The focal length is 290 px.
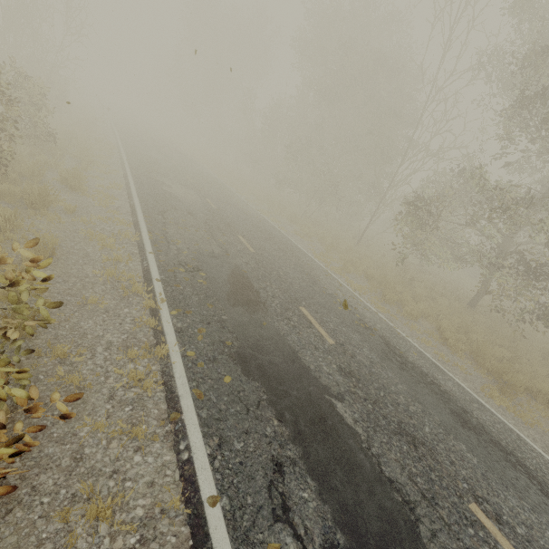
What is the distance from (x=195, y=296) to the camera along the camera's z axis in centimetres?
664

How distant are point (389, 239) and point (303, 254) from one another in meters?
18.7

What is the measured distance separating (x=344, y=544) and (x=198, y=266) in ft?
21.2

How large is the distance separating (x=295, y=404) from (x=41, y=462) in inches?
130

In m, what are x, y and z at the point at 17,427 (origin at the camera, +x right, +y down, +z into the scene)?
(-2.05, 1.22, 2.32)

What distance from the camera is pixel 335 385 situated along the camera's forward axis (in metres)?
5.52

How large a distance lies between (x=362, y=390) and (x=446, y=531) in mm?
2261

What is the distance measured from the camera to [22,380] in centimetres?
324

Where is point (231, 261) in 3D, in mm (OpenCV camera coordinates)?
(-1344, -417, 9093)

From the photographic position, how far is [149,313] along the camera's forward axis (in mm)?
5786

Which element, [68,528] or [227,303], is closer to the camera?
[68,528]

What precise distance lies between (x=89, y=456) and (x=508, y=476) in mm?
6610

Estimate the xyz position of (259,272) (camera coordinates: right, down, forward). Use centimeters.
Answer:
(-46, -8, 911)

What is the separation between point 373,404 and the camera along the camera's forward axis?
5.42 metres

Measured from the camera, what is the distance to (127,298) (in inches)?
236

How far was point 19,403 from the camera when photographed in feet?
7.70

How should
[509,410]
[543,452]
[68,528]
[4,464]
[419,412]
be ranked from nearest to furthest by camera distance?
[68,528], [4,464], [419,412], [543,452], [509,410]

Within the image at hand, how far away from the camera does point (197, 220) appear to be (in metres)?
11.5

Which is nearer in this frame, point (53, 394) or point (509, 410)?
point (53, 394)

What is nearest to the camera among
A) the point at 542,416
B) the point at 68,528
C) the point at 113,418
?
the point at 68,528

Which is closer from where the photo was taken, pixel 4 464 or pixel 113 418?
pixel 4 464

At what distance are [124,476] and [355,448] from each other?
3.14m
